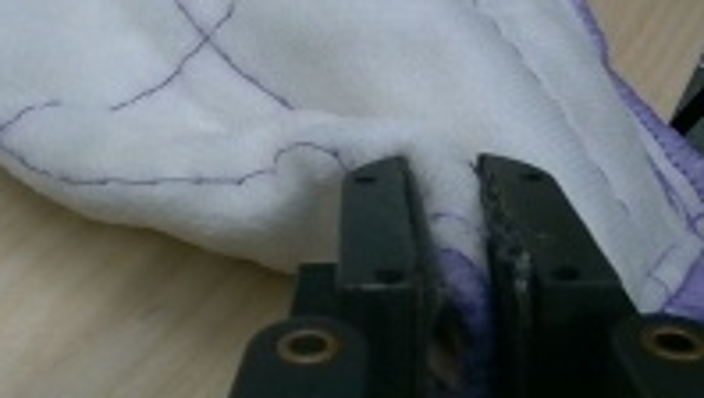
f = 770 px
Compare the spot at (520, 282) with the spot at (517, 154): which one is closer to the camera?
the spot at (520, 282)
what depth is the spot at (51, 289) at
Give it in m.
approximately 0.118 m
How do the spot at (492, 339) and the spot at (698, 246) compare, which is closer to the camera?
the spot at (492, 339)
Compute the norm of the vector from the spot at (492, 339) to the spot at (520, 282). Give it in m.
approximately 0.011 m
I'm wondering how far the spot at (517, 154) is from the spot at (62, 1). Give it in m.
approximately 0.074 m
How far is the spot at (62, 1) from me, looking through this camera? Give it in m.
approximately 0.121 m
